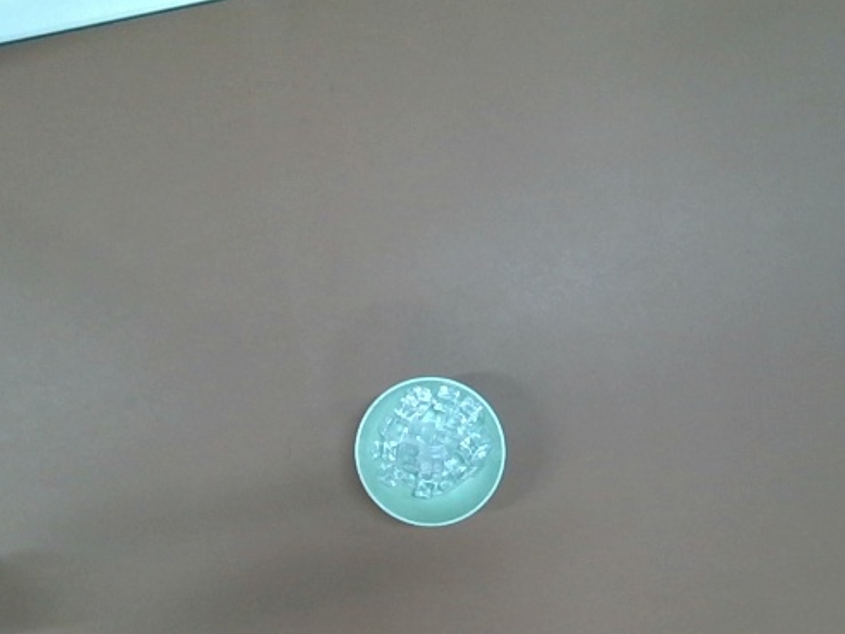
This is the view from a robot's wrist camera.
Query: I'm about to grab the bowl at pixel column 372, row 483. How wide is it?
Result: About 140 millimetres.
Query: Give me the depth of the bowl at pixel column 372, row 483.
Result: Approximately 625 millimetres.
